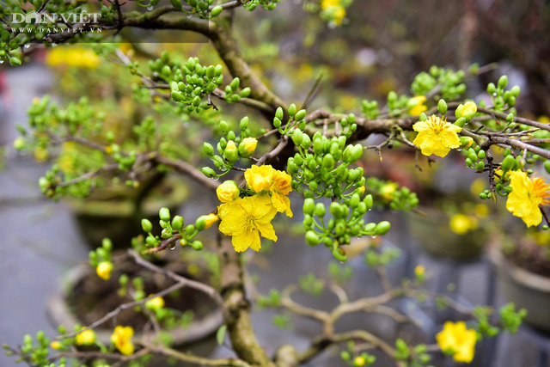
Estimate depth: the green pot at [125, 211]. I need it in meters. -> 1.434
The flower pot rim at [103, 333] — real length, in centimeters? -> 34.7
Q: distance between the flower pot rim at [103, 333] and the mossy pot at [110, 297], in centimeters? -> 16.3
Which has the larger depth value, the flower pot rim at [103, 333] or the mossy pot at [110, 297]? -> mossy pot
